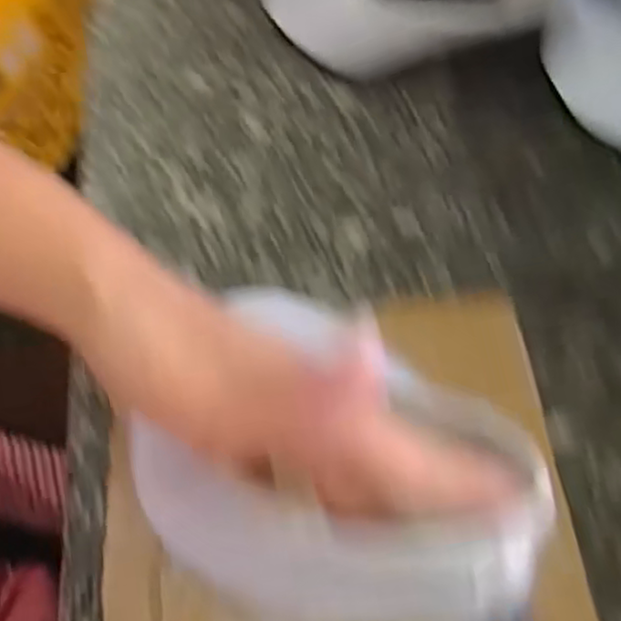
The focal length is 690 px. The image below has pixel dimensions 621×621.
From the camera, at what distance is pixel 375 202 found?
1.238 ft

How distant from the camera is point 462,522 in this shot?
19.2cm

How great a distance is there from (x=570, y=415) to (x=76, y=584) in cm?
24.5

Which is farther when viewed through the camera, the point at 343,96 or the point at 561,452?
the point at 343,96

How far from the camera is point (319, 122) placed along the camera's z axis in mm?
389

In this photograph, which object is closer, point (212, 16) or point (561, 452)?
point (561, 452)

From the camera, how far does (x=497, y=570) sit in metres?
0.191

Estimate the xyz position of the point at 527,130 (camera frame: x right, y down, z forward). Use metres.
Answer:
(0.117, -0.101, 0.398)

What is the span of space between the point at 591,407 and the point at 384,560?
0.649ft

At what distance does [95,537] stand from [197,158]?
20.1 cm

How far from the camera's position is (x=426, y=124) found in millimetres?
395

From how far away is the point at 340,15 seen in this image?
0.378 m

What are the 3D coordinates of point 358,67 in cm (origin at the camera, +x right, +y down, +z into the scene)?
(2.5, -13.7, 39.1)

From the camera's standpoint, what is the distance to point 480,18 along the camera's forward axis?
37.1cm

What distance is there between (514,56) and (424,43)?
5.6 centimetres

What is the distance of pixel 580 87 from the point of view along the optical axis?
388 mm

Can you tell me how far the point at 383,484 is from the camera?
7.55 inches

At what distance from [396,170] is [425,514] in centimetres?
23.5

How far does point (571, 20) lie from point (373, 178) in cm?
13.3

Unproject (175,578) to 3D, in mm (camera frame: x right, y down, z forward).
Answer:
(-60, 114, 295)
